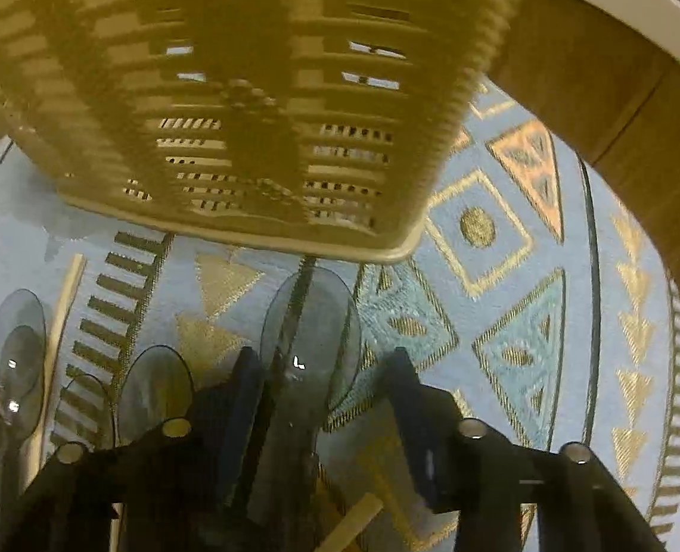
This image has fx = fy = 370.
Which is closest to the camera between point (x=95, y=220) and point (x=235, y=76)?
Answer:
Point (x=235, y=76).
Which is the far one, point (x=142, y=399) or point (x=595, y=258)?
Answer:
Point (x=595, y=258).
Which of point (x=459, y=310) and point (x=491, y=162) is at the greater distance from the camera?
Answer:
Point (x=491, y=162).
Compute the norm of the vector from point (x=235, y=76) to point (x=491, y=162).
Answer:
13.7 cm.
